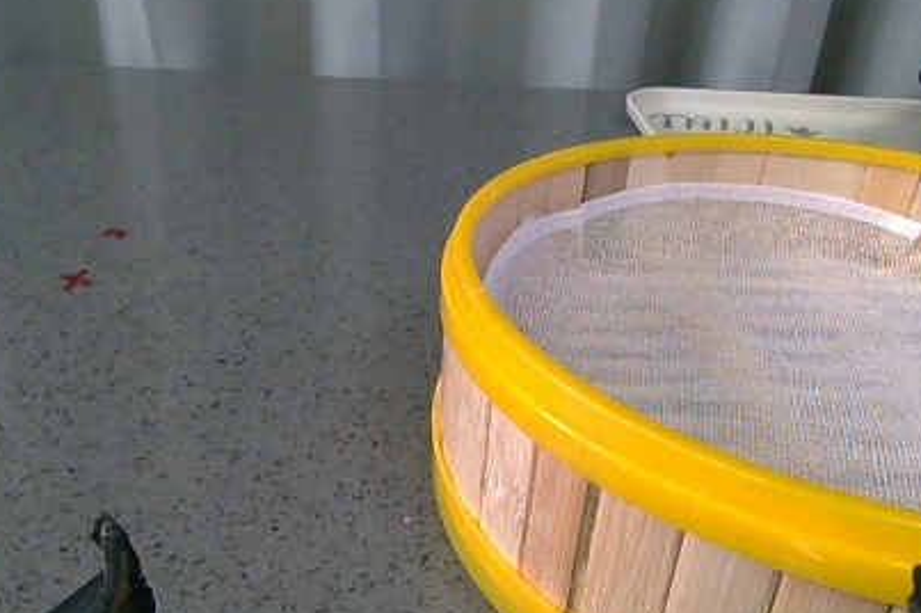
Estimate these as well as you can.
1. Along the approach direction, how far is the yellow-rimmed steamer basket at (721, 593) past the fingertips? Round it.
about 5 cm
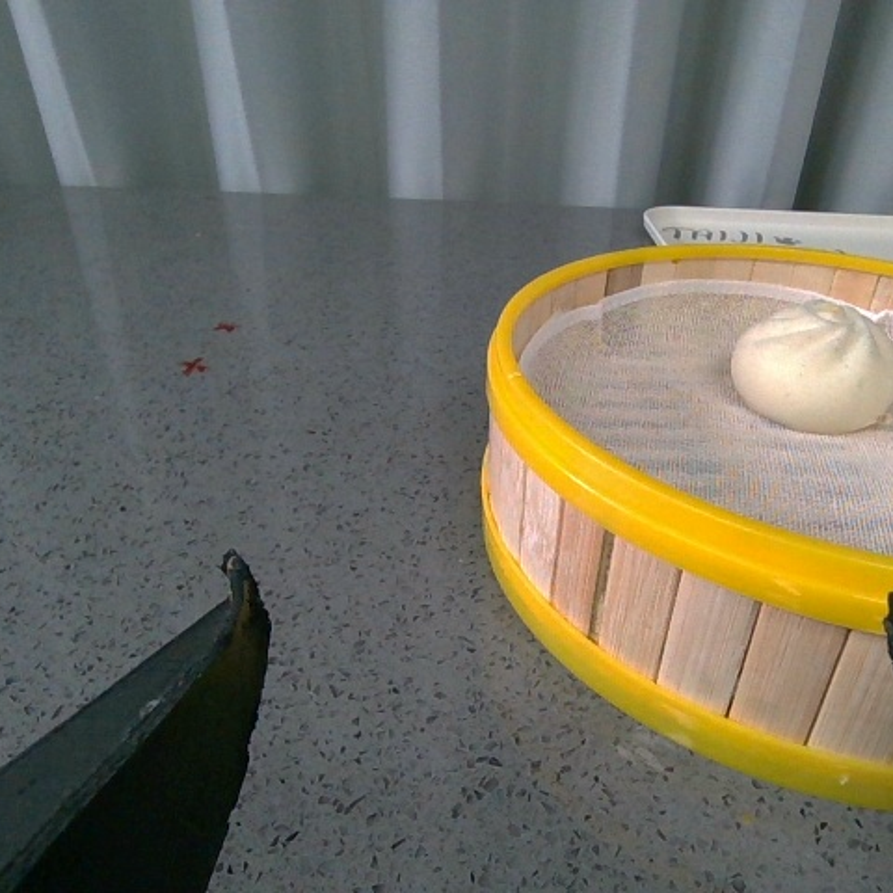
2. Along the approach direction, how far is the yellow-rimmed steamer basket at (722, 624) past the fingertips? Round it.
about 5 cm
